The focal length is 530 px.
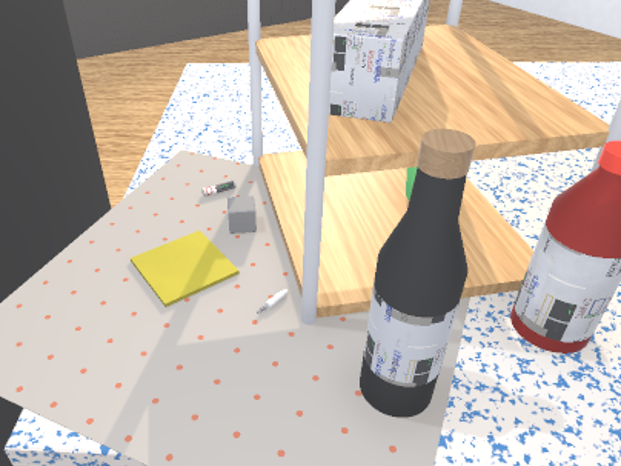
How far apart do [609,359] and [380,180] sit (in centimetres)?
31.9

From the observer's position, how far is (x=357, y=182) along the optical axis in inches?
27.23

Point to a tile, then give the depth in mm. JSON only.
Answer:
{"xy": [183, 268], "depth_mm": 559}

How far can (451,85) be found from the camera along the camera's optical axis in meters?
0.537

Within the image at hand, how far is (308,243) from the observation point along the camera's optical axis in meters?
0.451

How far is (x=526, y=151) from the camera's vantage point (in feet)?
1.492

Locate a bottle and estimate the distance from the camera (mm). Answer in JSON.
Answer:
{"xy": [418, 282], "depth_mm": 350}

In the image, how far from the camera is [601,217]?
1.382ft

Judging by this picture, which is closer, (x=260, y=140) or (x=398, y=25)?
(x=398, y=25)

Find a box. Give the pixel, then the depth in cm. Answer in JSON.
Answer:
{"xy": [377, 46], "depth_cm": 43.3}

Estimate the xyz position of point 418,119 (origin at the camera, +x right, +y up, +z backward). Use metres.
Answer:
(0.093, 0.099, -0.475)

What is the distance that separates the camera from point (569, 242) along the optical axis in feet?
1.439

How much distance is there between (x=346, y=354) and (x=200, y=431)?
14.6cm

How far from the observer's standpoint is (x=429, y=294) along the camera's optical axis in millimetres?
353

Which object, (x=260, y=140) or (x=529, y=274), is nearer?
(x=529, y=274)

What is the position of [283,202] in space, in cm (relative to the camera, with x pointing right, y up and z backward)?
(-3.4, 3.8, -65.0)

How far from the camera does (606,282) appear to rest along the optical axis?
1.469 feet

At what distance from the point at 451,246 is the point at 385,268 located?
4.5cm

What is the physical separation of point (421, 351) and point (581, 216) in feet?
0.542
